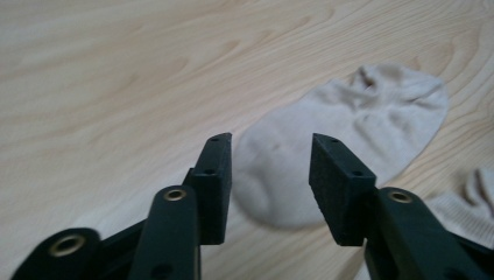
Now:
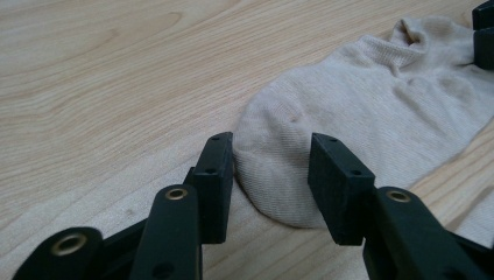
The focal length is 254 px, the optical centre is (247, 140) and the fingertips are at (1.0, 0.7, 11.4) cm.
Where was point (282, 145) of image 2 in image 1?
[264, 170]
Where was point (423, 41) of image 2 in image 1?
[377, 84]
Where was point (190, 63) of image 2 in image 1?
[194, 103]
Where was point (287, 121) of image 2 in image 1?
[270, 150]
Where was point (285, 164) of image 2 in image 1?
[268, 185]
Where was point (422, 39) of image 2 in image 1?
[376, 82]
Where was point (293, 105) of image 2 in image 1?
[275, 137]
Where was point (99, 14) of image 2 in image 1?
[121, 61]
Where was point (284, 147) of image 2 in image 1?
[266, 172]
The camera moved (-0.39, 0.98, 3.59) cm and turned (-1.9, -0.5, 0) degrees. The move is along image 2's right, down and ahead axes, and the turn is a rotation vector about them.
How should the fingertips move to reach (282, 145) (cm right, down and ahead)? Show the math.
In image 1: (264, 170)
Lens distortion: small
With the camera's turn undone = (264, 170) rotated by (1.9, 0.5, 0) degrees = (266, 162)
Parallax in y = 162 - 145 = 17 px
Pixels from centre = 162 - 140 = 22 px
Depth = (focal length × move down - pixels from centre × move ahead) / parallax = (254 × 0.98 - 22 × 3.59) / 17 = (248.92 - 78.98) / 17 = 169.94 / 17 = 10.0 cm
Right of the camera = (x - centre x) × depth / focal length = (282 - 247) × 10.0 / 254 = 1.4 cm
Down from the camera = (y - centre y) × depth / focal length = (145 - 140) × 10.0 / 254 = 0.2 cm
From the fingertips = (right, down, depth) - fingertips = (1.4, 0.2, 10.0) - (1.0, 0.7, 11.4) = (0.4, -0.5, -1.4) cm
Between the fingers? yes
